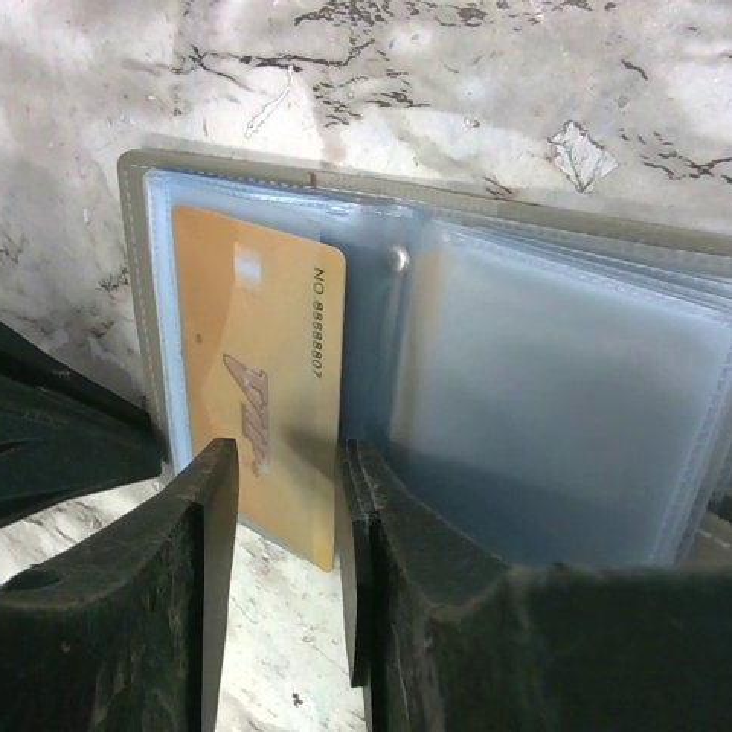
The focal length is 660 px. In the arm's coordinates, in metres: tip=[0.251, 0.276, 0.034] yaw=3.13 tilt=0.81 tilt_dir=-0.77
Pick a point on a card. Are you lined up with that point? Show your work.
Card: pixel (263, 278)
Spot straight below the gripper: (306, 441)
Gap right in the picture ≈ -0.010 m
Gap up in the picture ≈ 0.038 m
Picture right, in the arm's axes = (cos(yaw), sin(yaw)) = (cos(3.13), sin(3.13)) = (-1.000, 0.012)
Picture up, in the arm's axes = (-sin(yaw), cos(yaw)) = (-0.012, -1.000)
Move = gap right × picture right + gap up × picture up = -0.010 × (-1.000, 0.012) + 0.038 × (-0.012, -1.000) = (0.010, -0.038) m
Target = tip + move = (0.251, 0.276) + (0.010, -0.038) = (0.261, 0.238) m
Distance to move = √(0.010² + (-0.038)²) = 0.039 m
Lined up (within 0.02 m)? 0.039 ≥ 0.02, so no
